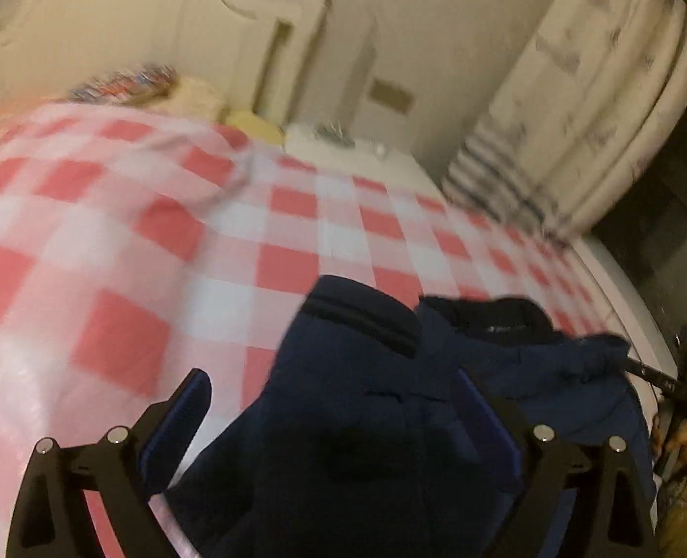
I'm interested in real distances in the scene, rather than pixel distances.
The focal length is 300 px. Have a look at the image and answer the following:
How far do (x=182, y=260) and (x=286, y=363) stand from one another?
0.463 ft

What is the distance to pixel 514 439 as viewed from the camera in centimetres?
6.5

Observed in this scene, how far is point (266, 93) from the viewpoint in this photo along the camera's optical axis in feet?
2.904

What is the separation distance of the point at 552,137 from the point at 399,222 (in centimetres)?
70.9

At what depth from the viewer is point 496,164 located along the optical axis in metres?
0.864

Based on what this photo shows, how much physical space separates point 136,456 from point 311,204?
0.349 metres

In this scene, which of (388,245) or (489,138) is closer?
(388,245)

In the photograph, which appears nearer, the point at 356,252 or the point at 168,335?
the point at 168,335

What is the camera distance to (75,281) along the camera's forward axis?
0.151 m

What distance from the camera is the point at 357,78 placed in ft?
2.998

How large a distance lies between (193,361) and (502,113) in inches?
41.41

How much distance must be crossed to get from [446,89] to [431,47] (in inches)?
7.18

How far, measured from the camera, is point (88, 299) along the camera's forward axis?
0.153m

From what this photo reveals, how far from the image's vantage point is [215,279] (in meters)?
0.249

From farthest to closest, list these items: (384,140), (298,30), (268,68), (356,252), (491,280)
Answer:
(384,140) → (268,68) → (298,30) → (491,280) → (356,252)

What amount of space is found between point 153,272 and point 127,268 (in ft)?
0.076

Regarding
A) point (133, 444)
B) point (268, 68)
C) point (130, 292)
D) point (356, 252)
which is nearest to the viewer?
point (133, 444)

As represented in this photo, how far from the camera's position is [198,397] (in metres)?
0.100

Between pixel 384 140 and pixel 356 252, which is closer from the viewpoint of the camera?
pixel 356 252

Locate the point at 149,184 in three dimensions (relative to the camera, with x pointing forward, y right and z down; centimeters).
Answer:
(24.3, -18.9, -9.5)

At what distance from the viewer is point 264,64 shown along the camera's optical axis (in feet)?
2.594

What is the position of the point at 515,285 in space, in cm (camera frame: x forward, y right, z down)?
(43.8, 27.9, 0.9)

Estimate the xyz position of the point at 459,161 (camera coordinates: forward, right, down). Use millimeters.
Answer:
(942, 404, -407)
